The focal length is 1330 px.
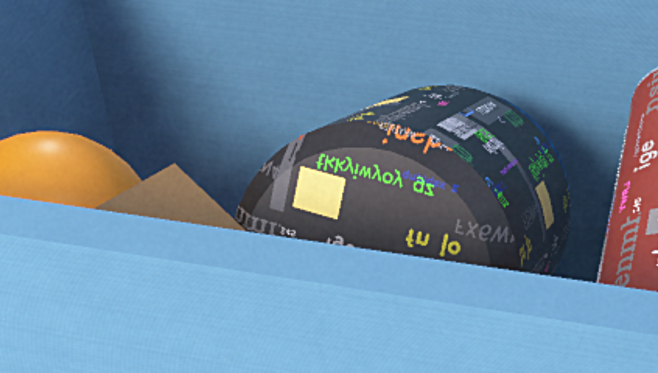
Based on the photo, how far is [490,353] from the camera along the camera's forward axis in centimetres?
26.4

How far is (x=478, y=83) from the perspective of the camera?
45.4cm

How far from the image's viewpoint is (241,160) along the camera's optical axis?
0.51m

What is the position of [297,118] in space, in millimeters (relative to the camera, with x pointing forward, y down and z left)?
(491, -25, 11)

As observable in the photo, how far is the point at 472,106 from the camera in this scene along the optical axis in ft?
1.31

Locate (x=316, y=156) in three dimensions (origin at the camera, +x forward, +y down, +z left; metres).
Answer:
(0.353, -0.008, 0.003)

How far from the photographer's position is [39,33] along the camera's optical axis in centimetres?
47.0

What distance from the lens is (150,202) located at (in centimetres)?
35.9

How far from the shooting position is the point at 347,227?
354mm

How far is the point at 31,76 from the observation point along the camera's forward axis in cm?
46.9

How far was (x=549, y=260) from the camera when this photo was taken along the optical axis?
396 millimetres
